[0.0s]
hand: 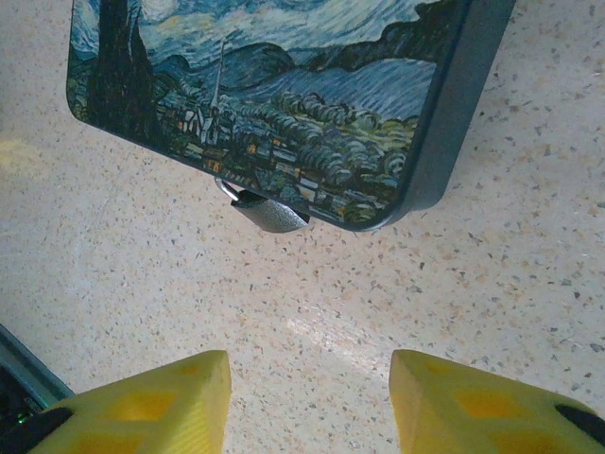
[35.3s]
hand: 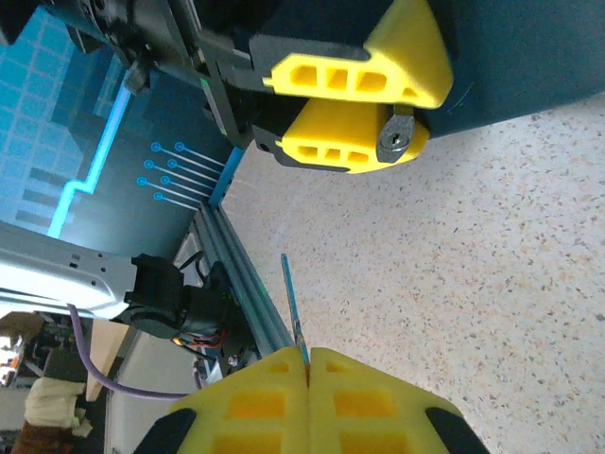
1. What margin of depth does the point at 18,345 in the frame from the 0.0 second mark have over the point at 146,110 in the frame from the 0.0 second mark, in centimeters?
About 26.4 cm further away.
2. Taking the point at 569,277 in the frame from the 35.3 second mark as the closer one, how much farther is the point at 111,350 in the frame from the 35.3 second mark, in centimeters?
67.2 cm more distance.
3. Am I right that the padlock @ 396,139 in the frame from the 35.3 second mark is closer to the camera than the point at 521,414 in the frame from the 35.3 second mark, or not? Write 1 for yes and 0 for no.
1
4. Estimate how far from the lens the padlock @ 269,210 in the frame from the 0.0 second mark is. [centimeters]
Maybe 18.3 cm.
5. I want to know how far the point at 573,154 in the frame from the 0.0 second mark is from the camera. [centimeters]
Depth: 13.9 cm.
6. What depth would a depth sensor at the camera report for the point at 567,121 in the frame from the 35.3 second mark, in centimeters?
Roughly 23.3 cm.
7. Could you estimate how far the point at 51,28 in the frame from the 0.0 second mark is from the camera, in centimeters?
I'd say 31.4 cm.
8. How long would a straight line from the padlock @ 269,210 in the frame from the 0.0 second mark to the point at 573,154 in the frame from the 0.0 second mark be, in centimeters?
It's about 12.8 cm.
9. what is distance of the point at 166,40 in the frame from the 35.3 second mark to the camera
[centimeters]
Looks like 14.9 cm.
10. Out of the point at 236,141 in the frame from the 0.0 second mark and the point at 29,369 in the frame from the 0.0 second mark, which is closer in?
The point at 236,141 in the frame from the 0.0 second mark is nearer the lens.
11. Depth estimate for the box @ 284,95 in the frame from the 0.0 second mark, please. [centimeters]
About 11.5 cm from the camera.
